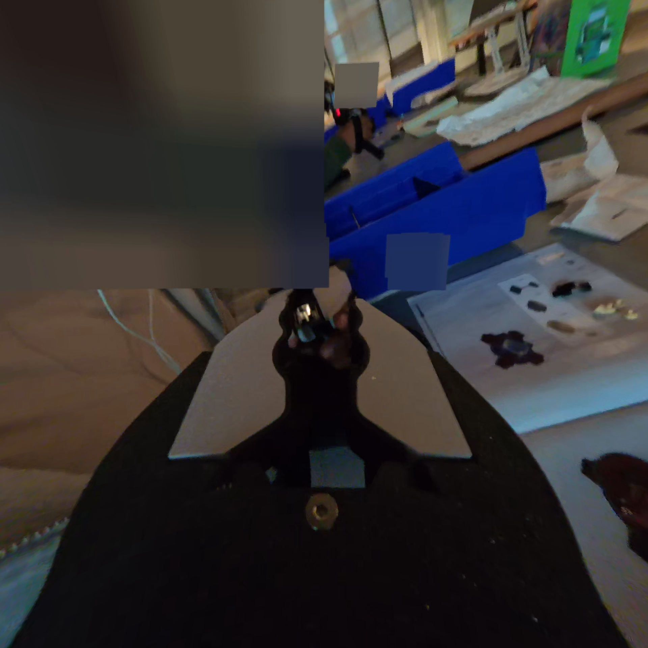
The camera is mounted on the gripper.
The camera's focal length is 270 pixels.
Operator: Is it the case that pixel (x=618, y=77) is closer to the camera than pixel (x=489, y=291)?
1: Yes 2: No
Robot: 2
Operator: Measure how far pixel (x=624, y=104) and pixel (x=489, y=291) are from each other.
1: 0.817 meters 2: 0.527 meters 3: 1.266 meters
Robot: 2
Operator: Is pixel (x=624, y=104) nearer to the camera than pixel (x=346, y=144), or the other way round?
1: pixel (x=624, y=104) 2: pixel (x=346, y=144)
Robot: 1
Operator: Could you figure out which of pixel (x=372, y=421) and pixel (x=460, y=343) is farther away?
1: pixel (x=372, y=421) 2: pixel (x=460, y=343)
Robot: 2
